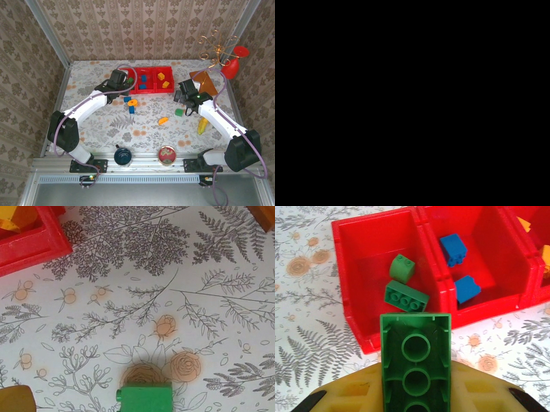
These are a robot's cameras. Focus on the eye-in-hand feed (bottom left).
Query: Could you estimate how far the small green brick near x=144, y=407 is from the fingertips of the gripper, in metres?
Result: 0.117 metres.
